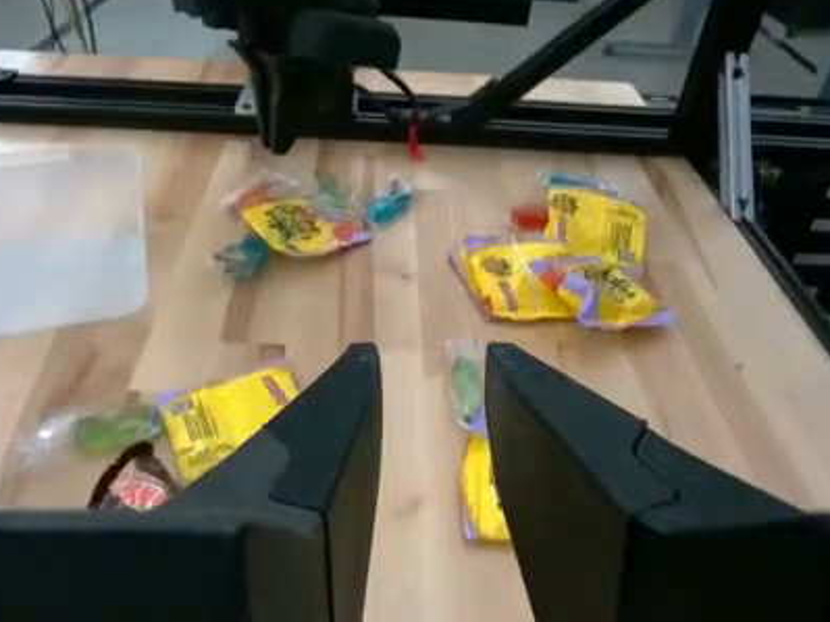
how far sideways is the packet at <489, 261> from the tool tip
Give it in inches.
2.9 in to the right.
Compute the distance along the gripper's forward axis from the finger tips to the packet at <489, 261>. Give it in inches.
14.3 in.
